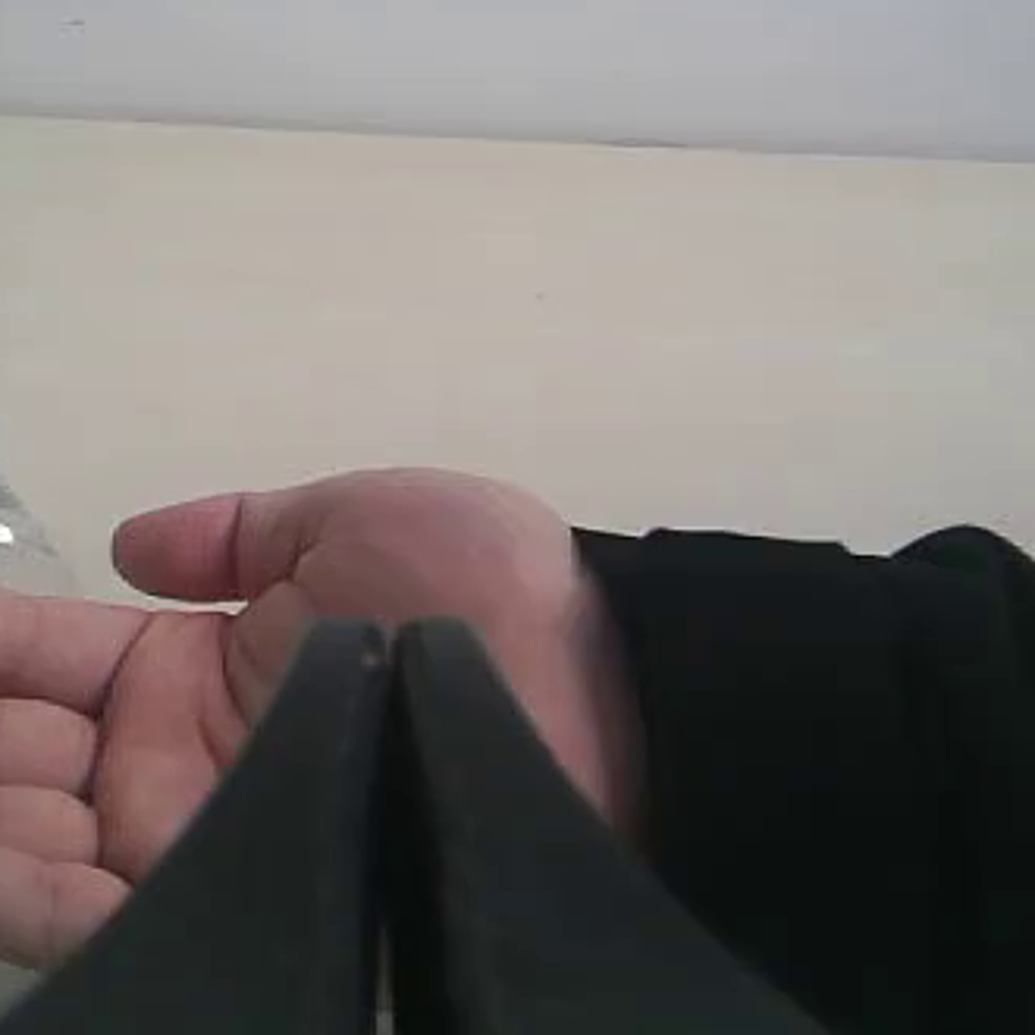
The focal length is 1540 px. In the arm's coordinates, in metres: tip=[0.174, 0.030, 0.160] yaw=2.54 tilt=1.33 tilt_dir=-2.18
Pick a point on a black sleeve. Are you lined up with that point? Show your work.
Black sleeve: at (1014, 773)
Where the gripper would land if it went straight down: below the image
Error right in the image ~ 0.095 m
Error up in the image ~ 0.065 m
Image right, in the arm's axes = (cos(yaw), sin(yaw)) = (cos(2.54), sin(2.54)) = (-0.824, 0.566)
Image up, in the arm's axes = (-sin(yaw), cos(yaw)) = (-0.566, -0.824)
Move = error right * image right + error up * image up = 0.095 * (-0.824, 0.566) + 0.065 * (-0.566, -0.824) = (-0.115, 0.000) m
New position = tip + move = (0.174, 0.030) + (-0.115, 0.000) = (0.059, 0.030) m
Distance to move = sqrt((-0.115)**2 + 0.000**2) = 0.115 m
Lined up (within 0.02 m)? 0.115 >= 0.02, so no
